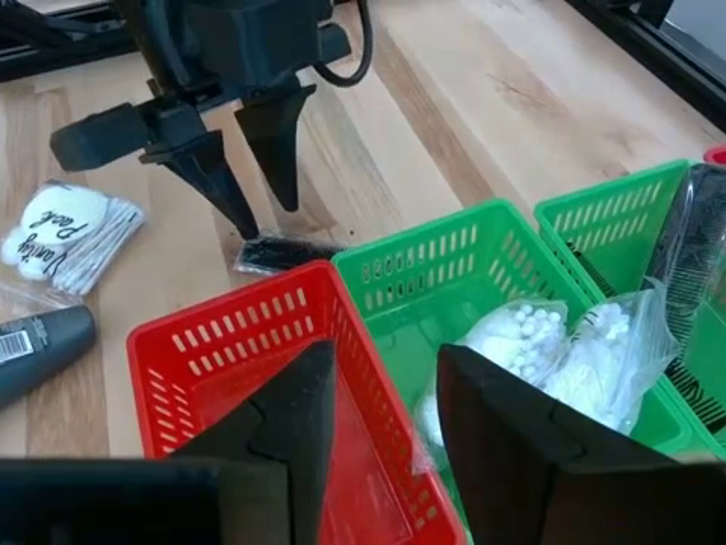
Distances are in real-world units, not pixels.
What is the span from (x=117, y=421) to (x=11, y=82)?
1.268ft

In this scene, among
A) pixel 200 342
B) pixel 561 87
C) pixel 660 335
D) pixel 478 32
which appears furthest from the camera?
pixel 478 32

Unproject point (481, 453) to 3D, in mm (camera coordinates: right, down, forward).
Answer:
(19, 29, 80)

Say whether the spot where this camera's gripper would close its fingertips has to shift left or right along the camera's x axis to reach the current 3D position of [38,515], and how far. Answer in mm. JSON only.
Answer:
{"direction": "left", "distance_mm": 29}

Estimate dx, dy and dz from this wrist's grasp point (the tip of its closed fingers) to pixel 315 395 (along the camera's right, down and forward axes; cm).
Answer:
(-1.3, 0.0, -3.3)

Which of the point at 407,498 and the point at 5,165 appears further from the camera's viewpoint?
the point at 5,165

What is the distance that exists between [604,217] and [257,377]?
234 mm

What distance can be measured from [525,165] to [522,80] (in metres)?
0.108

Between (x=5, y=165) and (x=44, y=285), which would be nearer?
(x=44, y=285)

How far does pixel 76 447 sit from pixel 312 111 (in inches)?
12.24

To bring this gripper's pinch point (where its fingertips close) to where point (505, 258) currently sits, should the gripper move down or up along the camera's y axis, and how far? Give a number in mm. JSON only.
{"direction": "up", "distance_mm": 28}

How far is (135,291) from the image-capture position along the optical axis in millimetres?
325

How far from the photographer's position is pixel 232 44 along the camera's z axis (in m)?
0.215

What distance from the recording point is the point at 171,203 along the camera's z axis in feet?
1.209

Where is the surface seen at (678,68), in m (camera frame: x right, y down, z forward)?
(0.267, -0.173, 0.427)

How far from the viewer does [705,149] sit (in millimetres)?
394

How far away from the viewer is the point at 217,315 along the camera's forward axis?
0.257 m

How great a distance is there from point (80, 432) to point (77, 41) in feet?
1.269

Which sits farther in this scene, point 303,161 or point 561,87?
point 561,87

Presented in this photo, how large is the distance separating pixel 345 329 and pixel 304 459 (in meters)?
0.188

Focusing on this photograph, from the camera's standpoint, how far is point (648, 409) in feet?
0.743

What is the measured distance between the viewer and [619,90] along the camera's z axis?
0.437 metres

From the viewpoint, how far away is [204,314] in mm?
253

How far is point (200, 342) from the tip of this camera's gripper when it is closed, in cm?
18.4

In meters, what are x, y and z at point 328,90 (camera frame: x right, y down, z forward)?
(-0.032, -0.165, 0.443)

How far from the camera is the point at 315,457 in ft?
0.252

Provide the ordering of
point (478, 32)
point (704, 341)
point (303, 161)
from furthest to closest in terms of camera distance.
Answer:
point (478, 32)
point (303, 161)
point (704, 341)
